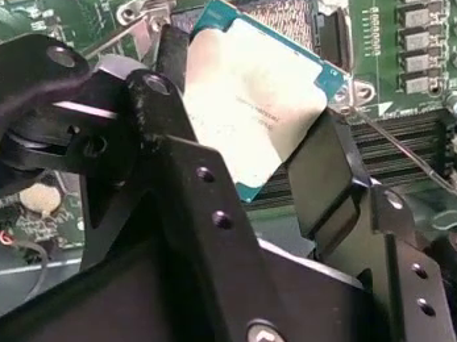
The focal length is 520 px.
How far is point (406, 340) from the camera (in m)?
0.075
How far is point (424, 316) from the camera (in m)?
0.083
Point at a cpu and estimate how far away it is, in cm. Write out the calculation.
Pixel: (257, 97)
Edge pixels: (188, 47), (300, 141)
Apparent span = sqrt((300 - 188)**2 + (141 - 47)**2) = 146 px
Actual span ~ 4.3 cm
Depth = focal length * actual span / apparent span = 520 * 4.3 / 146 = 15.3 cm
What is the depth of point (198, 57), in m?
0.141
